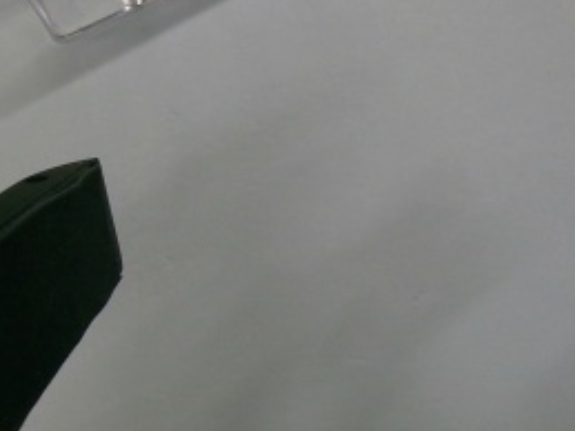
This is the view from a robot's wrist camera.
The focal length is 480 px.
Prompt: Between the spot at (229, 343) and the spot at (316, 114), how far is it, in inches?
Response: Roughly 4.0 in.

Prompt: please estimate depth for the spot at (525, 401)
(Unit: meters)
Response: It's roughly 0.150 m from the lens.

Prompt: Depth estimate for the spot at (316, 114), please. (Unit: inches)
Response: It's about 8.2 in away.

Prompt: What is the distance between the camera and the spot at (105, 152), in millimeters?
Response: 209 mm from the camera.

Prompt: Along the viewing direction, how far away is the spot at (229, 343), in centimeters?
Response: Its depth is about 16.8 cm.

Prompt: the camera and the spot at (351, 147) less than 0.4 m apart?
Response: yes

